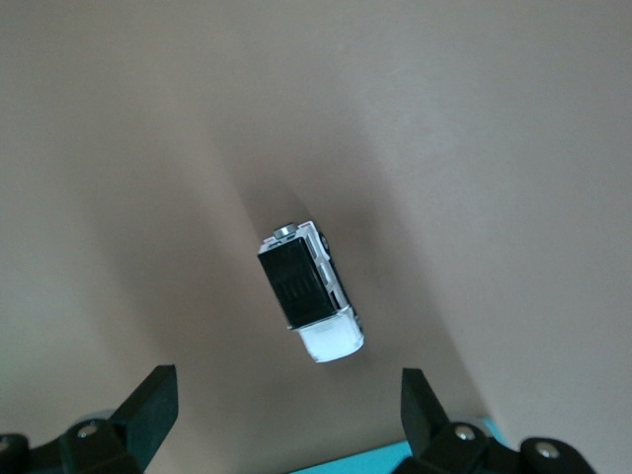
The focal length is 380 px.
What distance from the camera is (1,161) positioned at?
38.5 centimetres

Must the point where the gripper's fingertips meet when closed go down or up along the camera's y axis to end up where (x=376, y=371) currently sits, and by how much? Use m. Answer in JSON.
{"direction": "down", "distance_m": 0.069}

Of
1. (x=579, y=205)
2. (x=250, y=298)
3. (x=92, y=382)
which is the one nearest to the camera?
(x=579, y=205)

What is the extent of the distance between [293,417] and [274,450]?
0.048 m

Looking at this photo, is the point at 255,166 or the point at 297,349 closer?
the point at 255,166

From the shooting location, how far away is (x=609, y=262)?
318 millimetres

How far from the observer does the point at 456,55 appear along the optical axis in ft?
1.003

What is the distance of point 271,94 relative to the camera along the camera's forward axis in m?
0.333

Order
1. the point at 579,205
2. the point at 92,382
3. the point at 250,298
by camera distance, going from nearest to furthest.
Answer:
the point at 579,205 → the point at 250,298 → the point at 92,382

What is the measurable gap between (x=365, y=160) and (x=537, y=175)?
14.2 cm

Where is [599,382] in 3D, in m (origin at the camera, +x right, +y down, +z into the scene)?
(0.251, 0.129, 0.338)

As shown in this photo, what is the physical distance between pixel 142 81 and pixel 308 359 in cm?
30.5

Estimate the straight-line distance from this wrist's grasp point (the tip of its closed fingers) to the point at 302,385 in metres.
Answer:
0.235

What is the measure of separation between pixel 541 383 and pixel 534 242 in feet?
0.434

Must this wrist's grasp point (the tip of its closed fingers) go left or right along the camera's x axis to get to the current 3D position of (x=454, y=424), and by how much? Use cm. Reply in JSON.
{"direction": "right", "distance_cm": 5.0}

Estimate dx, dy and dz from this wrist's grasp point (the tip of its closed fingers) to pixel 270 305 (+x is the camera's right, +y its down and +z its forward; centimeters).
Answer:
(-3.6, 0.5, 20.7)

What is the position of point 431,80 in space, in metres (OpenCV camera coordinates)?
(0.092, -0.130, 0.312)

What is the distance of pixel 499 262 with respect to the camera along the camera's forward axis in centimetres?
33.1

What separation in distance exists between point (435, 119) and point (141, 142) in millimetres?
268

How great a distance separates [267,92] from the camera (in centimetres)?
33.3

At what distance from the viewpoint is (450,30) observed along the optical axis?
0.303m

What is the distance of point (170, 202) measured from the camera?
0.366 metres

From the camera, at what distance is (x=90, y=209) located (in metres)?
0.381

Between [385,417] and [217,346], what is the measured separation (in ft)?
0.596

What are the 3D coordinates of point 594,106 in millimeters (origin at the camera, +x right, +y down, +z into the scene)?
(218, -104, 298)

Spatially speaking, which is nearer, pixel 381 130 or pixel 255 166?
pixel 381 130
